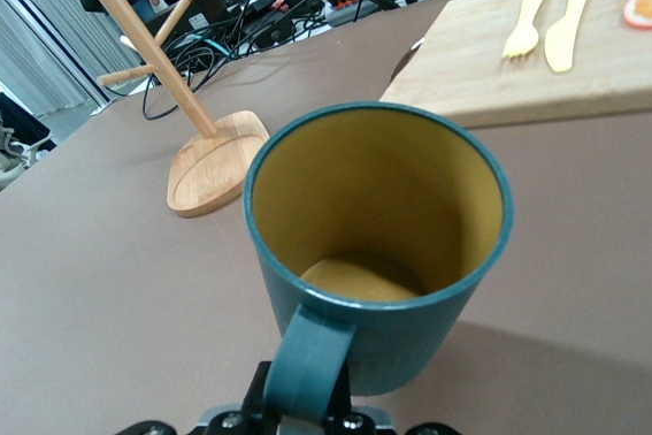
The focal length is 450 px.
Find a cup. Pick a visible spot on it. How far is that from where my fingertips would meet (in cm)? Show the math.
Where the fingertips would meet: pixel (302, 406), depth ≈ 16.4 cm
Cup: pixel (378, 206), depth ≈ 19.4 cm
Ahead = object depth − fingertip depth = 19.4 − 16.4 = 3.0 cm
Right of the fingertips ≈ 3.1 cm
Down from the fingertips ≈ -7.6 cm
Straight-line distance = √(ahead² + right² + down²) = √(3.0² + 3.1² + (-7.6)²) = 8.7 cm
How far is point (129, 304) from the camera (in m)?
0.404
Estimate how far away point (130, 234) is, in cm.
51.5
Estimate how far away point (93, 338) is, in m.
0.392
